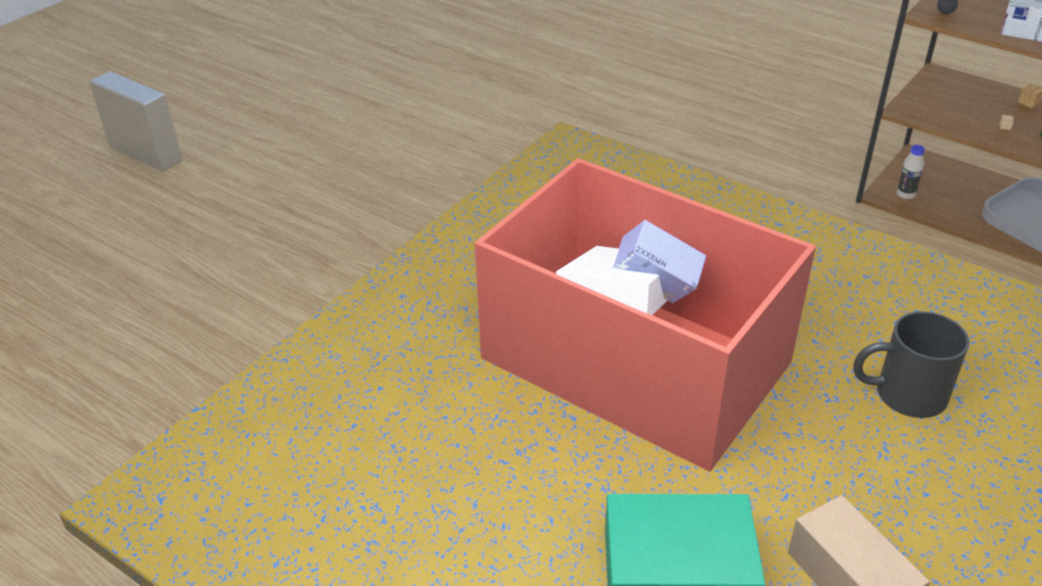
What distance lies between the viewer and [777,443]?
3.644 feet

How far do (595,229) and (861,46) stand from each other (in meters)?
2.270

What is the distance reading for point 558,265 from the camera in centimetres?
128.1

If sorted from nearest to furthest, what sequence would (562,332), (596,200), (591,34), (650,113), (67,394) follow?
(562,332) < (596,200) < (67,394) < (650,113) < (591,34)

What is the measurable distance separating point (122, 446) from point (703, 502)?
4.583 ft

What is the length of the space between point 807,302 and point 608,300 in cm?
36.8

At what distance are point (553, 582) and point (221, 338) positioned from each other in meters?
1.435

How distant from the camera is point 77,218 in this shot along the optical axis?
2.582 meters

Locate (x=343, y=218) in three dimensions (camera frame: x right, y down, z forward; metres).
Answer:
(-0.438, -0.184, 2.564)

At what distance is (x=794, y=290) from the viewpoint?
3.570 ft

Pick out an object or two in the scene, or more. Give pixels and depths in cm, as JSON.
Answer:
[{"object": "box", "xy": [661, 260], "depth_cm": 110.7}]

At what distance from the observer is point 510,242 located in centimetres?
116.0

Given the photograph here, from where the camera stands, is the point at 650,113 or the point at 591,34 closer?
the point at 650,113

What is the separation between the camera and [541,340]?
1.131 m

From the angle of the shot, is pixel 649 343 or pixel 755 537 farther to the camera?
pixel 649 343

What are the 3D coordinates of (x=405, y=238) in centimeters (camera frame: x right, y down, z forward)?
(-27.7, -13.2, 250.0)

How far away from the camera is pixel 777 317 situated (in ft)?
3.517

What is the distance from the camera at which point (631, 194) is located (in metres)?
1.203
